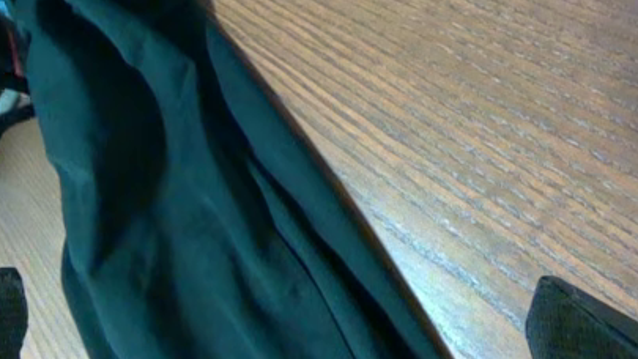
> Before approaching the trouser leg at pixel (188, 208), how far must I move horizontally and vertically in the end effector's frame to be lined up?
5.5 cm to the left, 10.1 cm down
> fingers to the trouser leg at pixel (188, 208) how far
21.9 cm
